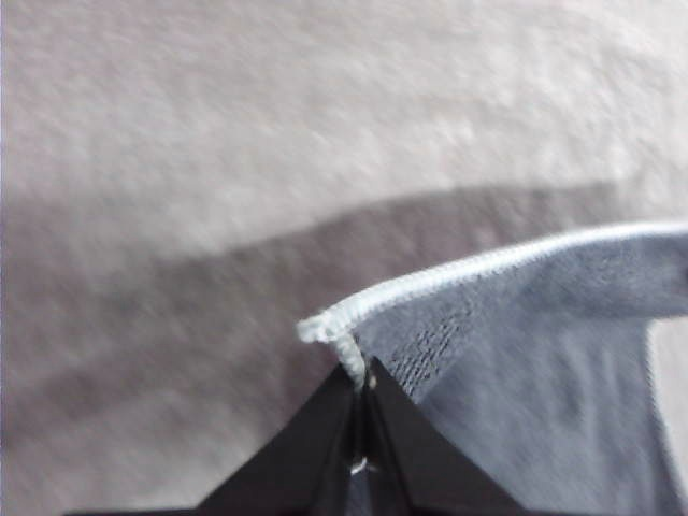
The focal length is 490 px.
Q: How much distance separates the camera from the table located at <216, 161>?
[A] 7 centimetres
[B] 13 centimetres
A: B
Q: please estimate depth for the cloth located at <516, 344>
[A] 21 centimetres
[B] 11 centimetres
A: A
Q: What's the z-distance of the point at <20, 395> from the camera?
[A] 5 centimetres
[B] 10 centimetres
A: B
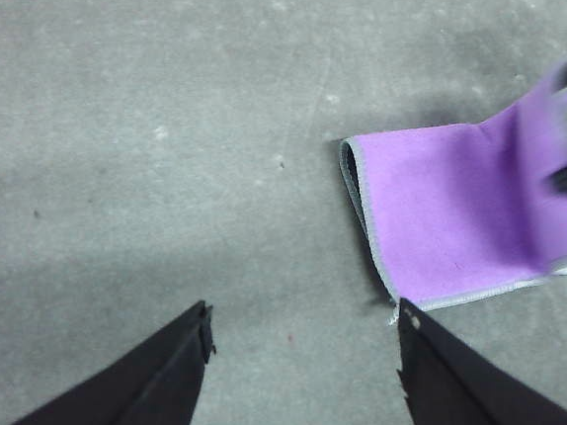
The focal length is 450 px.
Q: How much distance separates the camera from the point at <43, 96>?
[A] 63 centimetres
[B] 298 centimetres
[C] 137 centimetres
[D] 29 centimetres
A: D
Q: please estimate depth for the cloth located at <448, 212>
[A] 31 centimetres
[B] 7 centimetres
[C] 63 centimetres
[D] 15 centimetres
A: A
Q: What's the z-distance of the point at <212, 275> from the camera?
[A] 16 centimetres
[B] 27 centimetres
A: B
